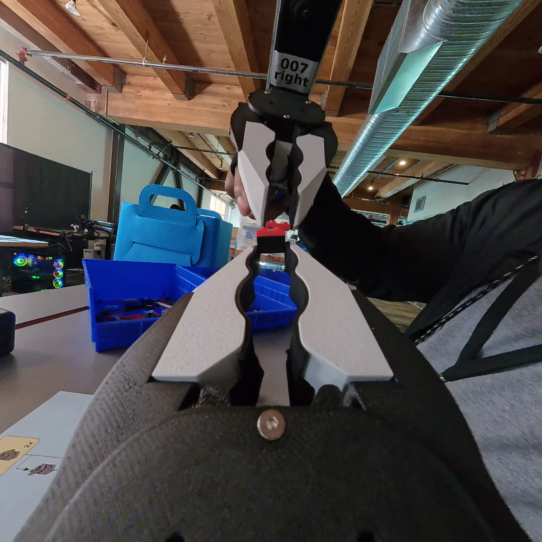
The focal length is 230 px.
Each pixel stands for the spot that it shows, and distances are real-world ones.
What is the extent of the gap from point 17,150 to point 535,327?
495.0cm

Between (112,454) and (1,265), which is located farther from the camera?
(1,265)

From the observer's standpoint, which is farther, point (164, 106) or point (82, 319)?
point (164, 106)

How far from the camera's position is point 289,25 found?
0.560ft

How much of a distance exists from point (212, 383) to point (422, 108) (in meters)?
2.945

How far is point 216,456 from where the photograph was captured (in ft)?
0.150

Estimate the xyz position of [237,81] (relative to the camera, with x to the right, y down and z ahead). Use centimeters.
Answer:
(-52.5, -300.1, 360.0)

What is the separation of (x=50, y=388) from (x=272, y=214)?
32.5 centimetres

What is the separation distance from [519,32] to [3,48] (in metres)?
5.812

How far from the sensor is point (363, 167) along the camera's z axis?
3.667 m

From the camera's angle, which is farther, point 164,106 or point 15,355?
point 164,106

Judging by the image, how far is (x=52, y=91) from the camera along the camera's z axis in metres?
3.434

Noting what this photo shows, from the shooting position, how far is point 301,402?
11.86 inches

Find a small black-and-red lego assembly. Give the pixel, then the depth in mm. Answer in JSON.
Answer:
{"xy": [271, 242], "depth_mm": 126}

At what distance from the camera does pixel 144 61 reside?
2.688 m

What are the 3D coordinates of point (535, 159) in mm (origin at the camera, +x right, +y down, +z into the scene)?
(3897, -1639, 3355)

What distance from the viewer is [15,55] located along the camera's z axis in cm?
295.8

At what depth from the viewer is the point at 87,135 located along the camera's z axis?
405.4 cm
